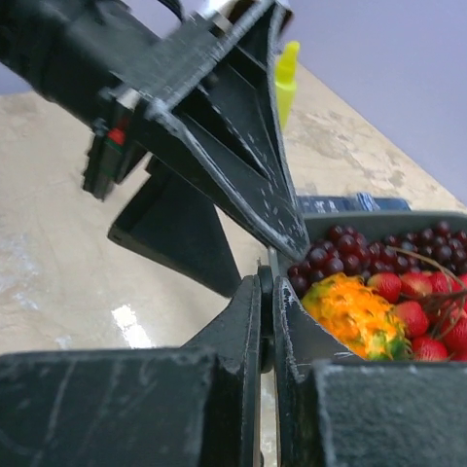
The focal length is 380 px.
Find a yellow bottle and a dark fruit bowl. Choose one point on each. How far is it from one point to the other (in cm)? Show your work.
Yellow bottle: pixel (288, 60), depth ≈ 41.7 cm
Dark fruit bowl: pixel (378, 224), depth ≈ 51.0 cm
Offset across the image ≈ 21.5 cm
Depth offset = 51.0 − 41.7 = 9.3 cm
Straight-line distance = √(offset across the image² + depth offset²) = √(21.5² + 9.3²) = 23.4 cm
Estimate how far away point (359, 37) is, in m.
0.709
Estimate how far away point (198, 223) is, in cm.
22.1
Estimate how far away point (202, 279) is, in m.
0.211
